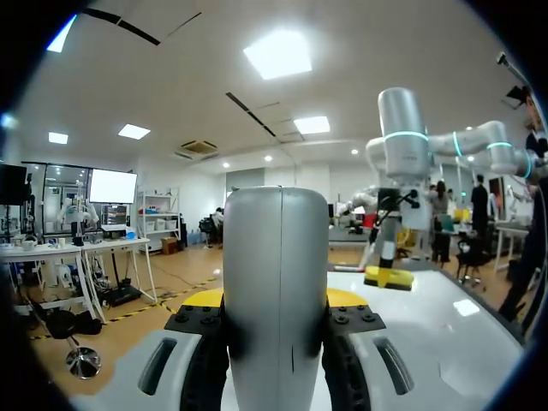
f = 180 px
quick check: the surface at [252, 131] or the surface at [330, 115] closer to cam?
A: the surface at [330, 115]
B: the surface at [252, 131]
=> A
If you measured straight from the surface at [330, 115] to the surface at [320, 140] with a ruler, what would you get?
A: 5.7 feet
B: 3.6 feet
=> B
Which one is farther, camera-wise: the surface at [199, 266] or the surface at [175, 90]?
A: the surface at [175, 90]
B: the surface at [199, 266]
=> B
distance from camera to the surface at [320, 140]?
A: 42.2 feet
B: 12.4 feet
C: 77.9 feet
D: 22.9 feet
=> B
